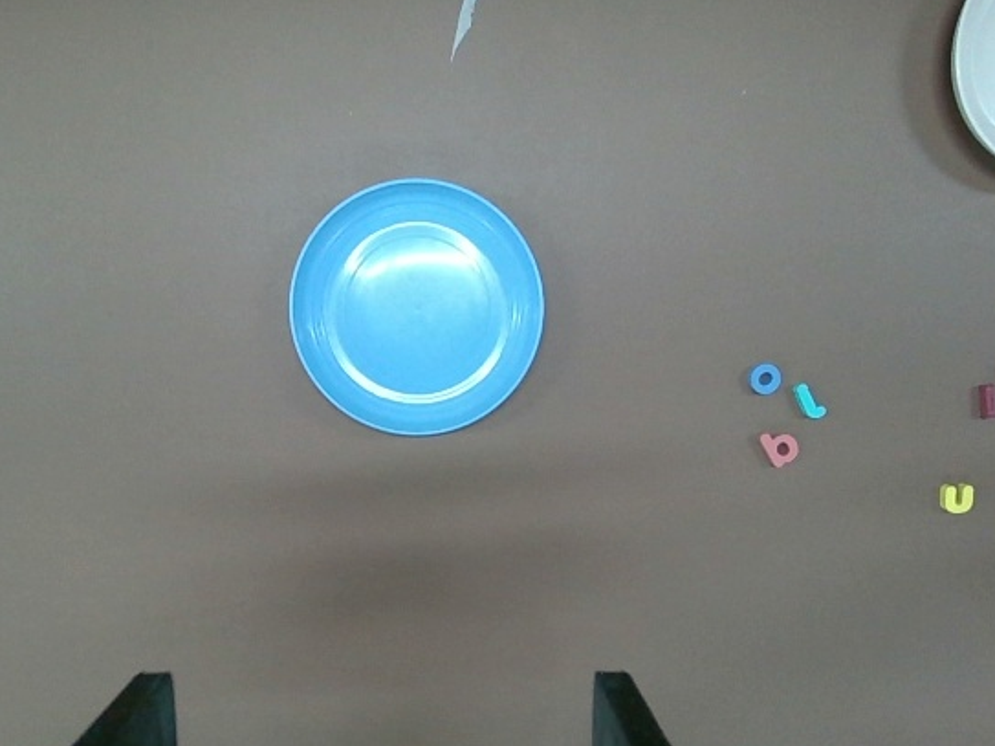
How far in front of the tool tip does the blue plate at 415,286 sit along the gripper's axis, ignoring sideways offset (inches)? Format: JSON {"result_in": 16.5}
